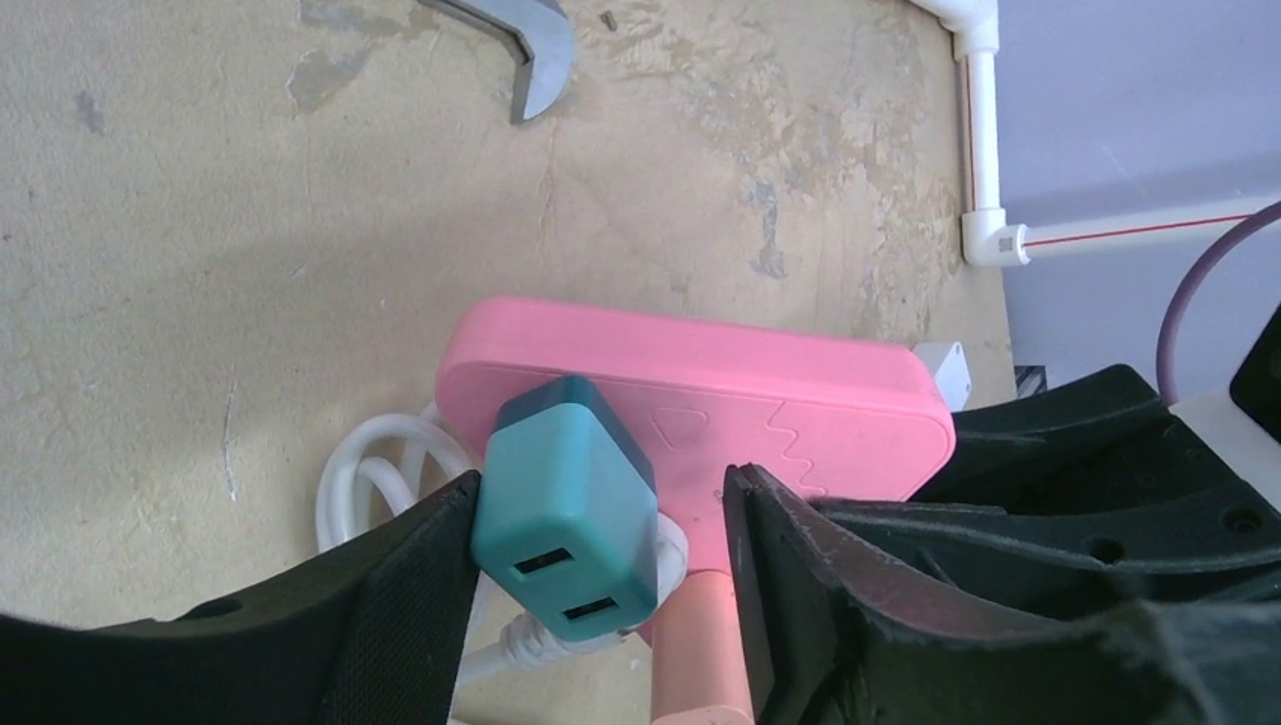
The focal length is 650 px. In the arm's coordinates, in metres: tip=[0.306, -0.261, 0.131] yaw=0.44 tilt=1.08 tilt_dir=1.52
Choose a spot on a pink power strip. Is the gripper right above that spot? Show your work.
Pink power strip: at (811, 407)
Spot straight below the gripper: (615, 474)
Offset right in the image ~ 0.039 m
Offset up in the image ~ 0.015 m
Image right, in the arm's axes = (cos(yaw), sin(yaw)) = (cos(0.44), sin(0.44)) = (0.905, 0.426)
Image up, in the arm's axes = (-sin(yaw), cos(yaw)) = (-0.426, 0.905)
Move = offset right * image right + offset up * image up = 0.039 * (0.905, 0.426) + 0.015 * (-0.426, 0.905) = (0.029, 0.030) m
Target = tip + move = (0.306, -0.261) + (0.029, 0.030) = (0.335, -0.231) m
Length of the move = sqrt(0.029**2 + 0.030**2) = 0.042 m
Lined up (within 0.02 m)? 0.042 >= 0.02, so no
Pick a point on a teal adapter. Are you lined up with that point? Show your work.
Teal adapter: at (567, 506)
Spot straight below the gripper: (615, 474)
Offset right in the image ~ -0.024 m
Offset up in the image ~ -0.003 m
Image right, in the arm's axes = (cos(yaw), sin(yaw)) = (cos(0.44), sin(0.44)) = (0.905, 0.426)
Image up, in the arm's axes = (-sin(yaw), cos(yaw)) = (-0.426, 0.905)
Move = offset right * image right + offset up * image up = -0.024 * (0.905, 0.426) + (-0.003) * (-0.426, 0.905) = (-0.020, -0.013) m
Target = tip + move = (0.306, -0.261) + (-0.020, -0.013) = (0.286, -0.274) m
Length of the move = sqrt((-0.020)**2 + (-0.013)**2) = 0.024 m
Lined up (within 0.02 m)? 0.024 >= 0.02, so no
